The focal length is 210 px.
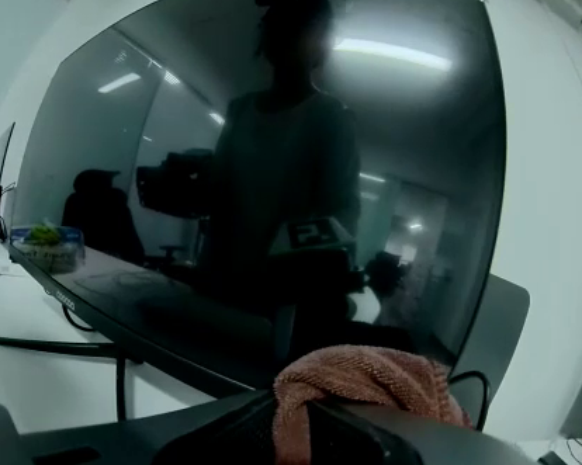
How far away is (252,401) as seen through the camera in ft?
0.244

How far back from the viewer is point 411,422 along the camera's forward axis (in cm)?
5.1

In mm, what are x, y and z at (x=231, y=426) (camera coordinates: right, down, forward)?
(-23, 69, 55)

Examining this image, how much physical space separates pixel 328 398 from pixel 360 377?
18 mm

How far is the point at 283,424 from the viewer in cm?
7.3

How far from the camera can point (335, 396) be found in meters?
0.076

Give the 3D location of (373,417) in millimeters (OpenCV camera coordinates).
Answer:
(33, 72, 60)

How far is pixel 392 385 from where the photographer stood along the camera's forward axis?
0.241 ft

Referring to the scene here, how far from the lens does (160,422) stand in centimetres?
4.8

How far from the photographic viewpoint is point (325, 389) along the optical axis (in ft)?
0.258

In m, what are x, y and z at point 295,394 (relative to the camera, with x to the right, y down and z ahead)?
(0.002, 0.073, 0.079)

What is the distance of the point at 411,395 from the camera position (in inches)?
2.72

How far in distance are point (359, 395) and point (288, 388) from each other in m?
0.033

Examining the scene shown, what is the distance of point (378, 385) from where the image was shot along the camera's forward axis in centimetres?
7.6

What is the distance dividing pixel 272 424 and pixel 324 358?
0.041 m
